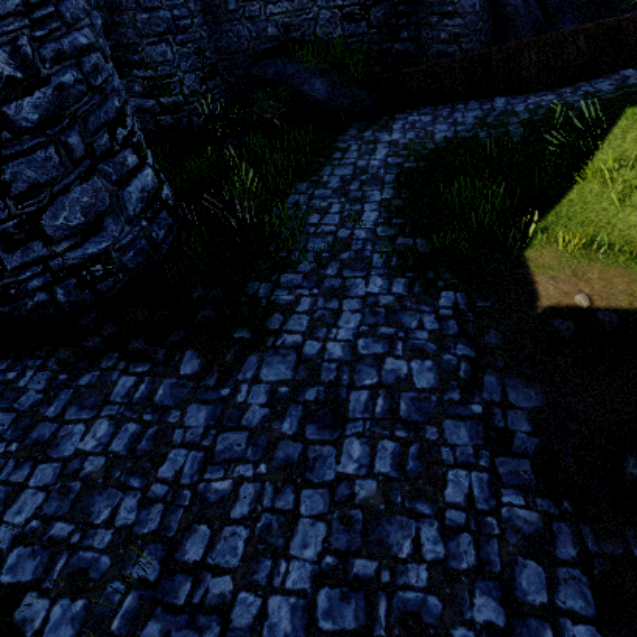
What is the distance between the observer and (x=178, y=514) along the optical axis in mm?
4867

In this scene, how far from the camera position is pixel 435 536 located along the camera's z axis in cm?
436

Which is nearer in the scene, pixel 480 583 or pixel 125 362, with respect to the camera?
pixel 480 583

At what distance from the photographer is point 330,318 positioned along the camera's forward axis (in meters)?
6.56

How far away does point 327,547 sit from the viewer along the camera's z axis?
175 inches

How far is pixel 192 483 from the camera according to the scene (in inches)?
200

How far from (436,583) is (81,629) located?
9.17ft

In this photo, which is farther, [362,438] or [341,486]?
[362,438]

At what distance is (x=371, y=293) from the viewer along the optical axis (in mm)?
6921

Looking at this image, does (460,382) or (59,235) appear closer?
(460,382)

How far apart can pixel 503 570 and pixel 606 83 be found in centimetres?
1072

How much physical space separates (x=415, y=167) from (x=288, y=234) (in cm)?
326

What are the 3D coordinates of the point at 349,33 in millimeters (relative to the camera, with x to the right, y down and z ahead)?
(925, -8415, 13766)

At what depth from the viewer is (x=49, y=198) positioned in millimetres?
6554

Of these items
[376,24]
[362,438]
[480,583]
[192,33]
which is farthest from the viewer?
[376,24]

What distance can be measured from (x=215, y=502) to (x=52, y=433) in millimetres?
2150

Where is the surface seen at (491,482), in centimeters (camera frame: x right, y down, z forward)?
(156, 144, 464)

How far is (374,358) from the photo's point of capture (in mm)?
5892

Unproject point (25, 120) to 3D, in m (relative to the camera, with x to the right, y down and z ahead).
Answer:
(-3.53, -2.41, 5.90)

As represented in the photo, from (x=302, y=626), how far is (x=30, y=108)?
6.18 meters

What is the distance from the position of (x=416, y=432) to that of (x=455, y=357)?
1.22m

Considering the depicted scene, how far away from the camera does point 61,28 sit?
245 inches

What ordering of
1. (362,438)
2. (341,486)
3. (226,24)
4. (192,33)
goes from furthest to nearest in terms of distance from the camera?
1. (226,24)
2. (192,33)
3. (362,438)
4. (341,486)
